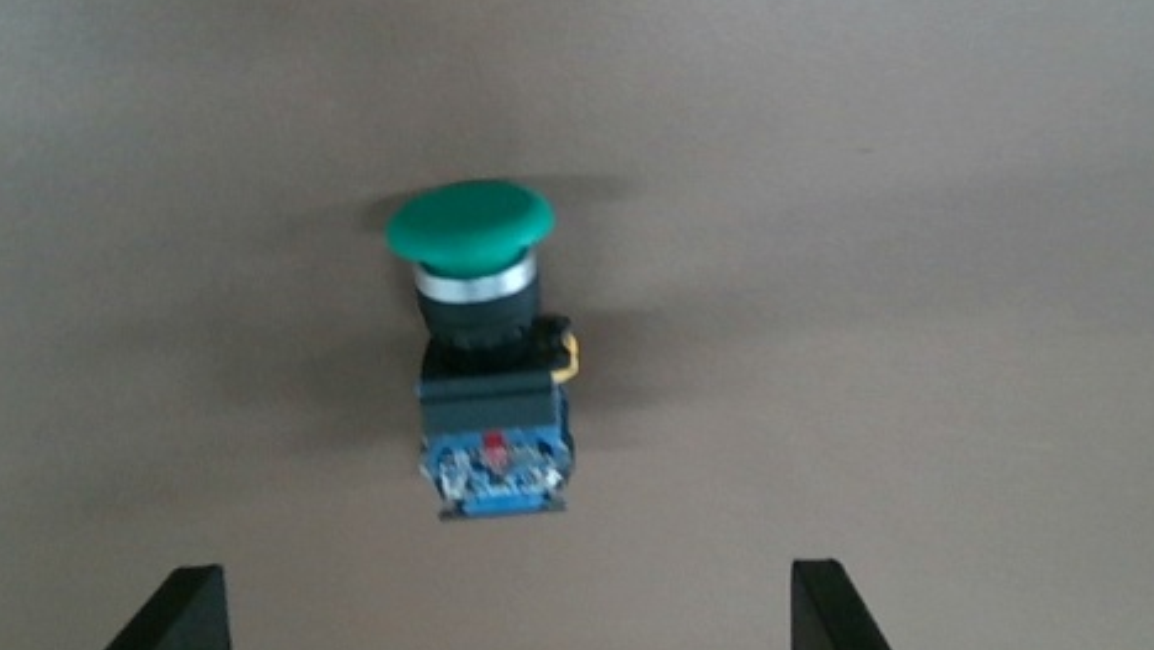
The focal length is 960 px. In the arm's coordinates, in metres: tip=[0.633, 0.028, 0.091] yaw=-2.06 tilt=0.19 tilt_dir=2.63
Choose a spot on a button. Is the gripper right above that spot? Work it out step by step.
Button: pixel (483, 352)
Spot straight below the gripper: (526, 408)
Gap right in the image ≈ -0.010 m
Gap up in the image ≈ 0.012 m
Image right, in the arm's axes = (cos(yaw), sin(yaw)) = (cos(-2.06), sin(-2.06)) = (-0.470, -0.883)
Image up, in the arm's axes = (-sin(yaw), cos(yaw)) = (0.883, -0.470)
Move = gap right × image right + gap up × image up = -0.010 × (-0.470, -0.883) + 0.012 × (0.883, -0.470) = (0.015, 0.003) m
Target = tip + move = (0.633, 0.028) + (0.015, 0.003) = (0.648, 0.031) m
Length of the move = √(0.015² + 0.003²) = 0.015 m
Lined up (within 0.02 m)? 0.015 < 0.02, so yes
